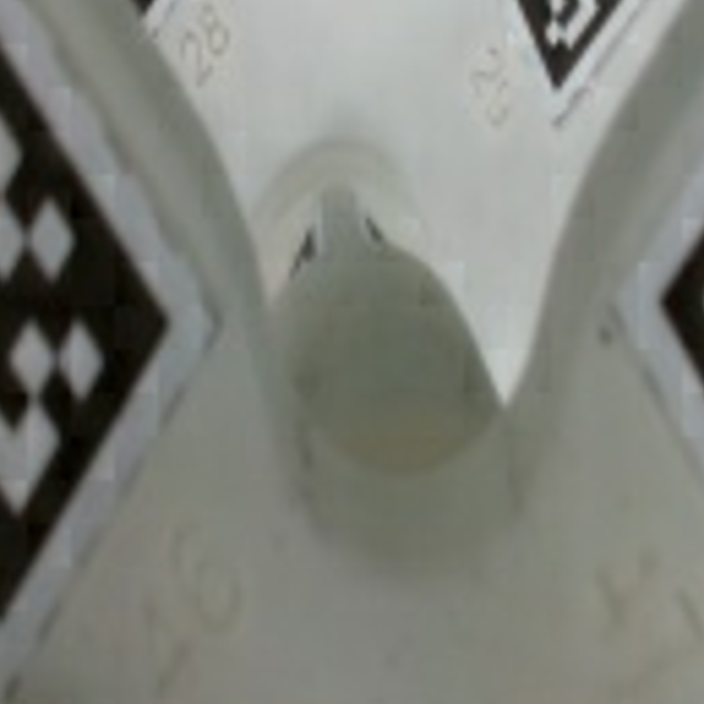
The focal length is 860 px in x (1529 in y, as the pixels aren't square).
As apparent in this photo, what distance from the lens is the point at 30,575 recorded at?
6.6cm

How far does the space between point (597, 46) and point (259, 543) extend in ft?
0.46

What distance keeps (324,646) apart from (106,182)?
0.086ft

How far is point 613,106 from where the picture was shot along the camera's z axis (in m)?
0.19

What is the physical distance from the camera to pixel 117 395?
0.06 metres

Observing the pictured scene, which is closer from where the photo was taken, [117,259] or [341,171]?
[117,259]

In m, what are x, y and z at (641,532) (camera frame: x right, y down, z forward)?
(0.022, 0.008, 0.066)

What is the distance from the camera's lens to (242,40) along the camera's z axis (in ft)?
0.59

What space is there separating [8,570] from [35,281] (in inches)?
0.53

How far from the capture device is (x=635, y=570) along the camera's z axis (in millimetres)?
67

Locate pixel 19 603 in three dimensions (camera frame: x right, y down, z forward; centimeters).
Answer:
(-2.6, 1.1, 6.6)

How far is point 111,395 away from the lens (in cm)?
6.3

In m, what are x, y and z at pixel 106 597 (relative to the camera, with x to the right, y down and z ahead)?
(-0.019, 0.011, 0.067)

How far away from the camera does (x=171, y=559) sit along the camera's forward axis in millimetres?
66

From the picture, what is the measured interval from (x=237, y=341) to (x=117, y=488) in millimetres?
11

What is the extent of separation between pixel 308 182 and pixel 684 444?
0.11 metres

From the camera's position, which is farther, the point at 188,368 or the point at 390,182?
the point at 390,182

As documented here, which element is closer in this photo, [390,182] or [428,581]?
[428,581]

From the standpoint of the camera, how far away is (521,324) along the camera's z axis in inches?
7.66

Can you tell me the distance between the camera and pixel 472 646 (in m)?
0.07
